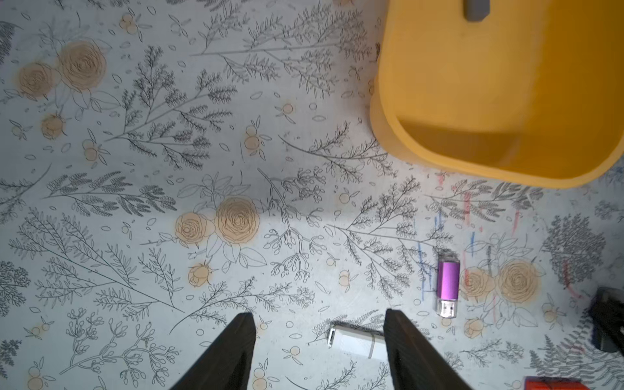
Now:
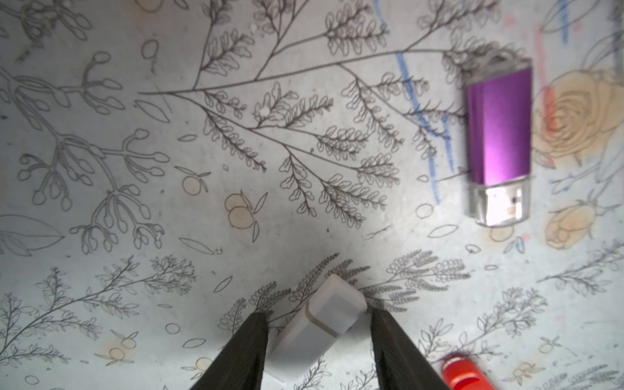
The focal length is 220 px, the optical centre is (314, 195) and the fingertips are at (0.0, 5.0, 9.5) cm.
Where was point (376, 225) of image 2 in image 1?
[397, 302]
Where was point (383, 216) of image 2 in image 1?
[401, 299]
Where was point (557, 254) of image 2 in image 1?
[468, 340]
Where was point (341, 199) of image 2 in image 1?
[386, 286]
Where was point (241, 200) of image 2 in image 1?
[347, 273]
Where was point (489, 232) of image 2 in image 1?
[441, 320]
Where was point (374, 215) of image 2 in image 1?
[397, 297]
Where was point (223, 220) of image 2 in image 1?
[336, 279]
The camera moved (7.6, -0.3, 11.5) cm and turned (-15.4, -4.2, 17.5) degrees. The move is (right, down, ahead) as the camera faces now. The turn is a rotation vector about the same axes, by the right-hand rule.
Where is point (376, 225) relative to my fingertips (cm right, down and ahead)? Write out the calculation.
Match in image 1: (397, 302)
Lens distortion: small, but non-square pixels can throw off triangulation
Estimated depth: about 8.0 cm
Right of the camera = (x - centre x) * depth / focal length = (376 - 314) * 8.0 / 220 = 2.3 cm
Down from the camera = (y - centre y) * depth / focal length = (225 - 195) * 8.0 / 220 = 1.1 cm
From the fingertips = (right, down, depth) - fingertips = (2.3, 1.1, 8.0) - (0.0, 5.0, 9.5) = (2.3, -3.9, -1.5) cm
Between the fingers? no
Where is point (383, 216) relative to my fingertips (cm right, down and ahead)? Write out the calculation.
Match in image 1: (401, 299)
Lens distortion: small, but non-square pixels can throw off triangulation
Estimated depth: about 7.9 cm
Right of the camera = (x - centre x) * depth / focal length = (383 - 314) * 7.9 / 220 = 2.5 cm
Down from the camera = (y - centre y) * depth / focal length = (216 - 195) * 7.9 / 220 = 0.8 cm
From the fingertips = (right, down, depth) - fingertips = (2.5, 0.8, 7.9) - (0.0, 5.0, 9.5) = (2.5, -4.2, -1.6) cm
Between the fingers? no
